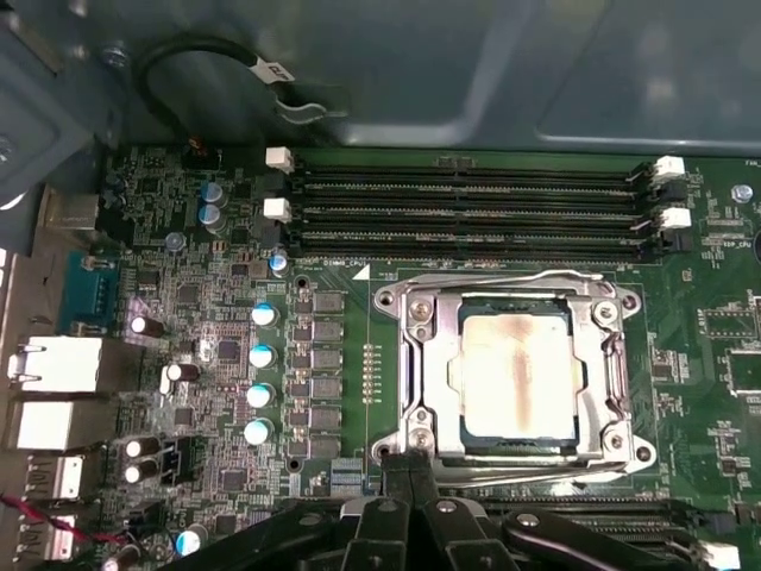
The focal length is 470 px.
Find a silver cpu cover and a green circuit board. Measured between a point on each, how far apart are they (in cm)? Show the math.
Silver cpu cover: at (514, 381), depth ≈ 16.7 cm
Green circuit board: at (693, 342), depth ≈ 18.0 cm
Difference in the image plane ≈ 7.4 cm
Depth difference = 18.0 - 16.7 = 1.3 cm
Distance = √(difference in the image plane² + depth difference²) = √(7.4² + 1.3²) = 7.5 cm
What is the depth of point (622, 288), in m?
0.182
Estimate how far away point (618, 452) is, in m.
0.164
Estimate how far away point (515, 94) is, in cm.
16.1
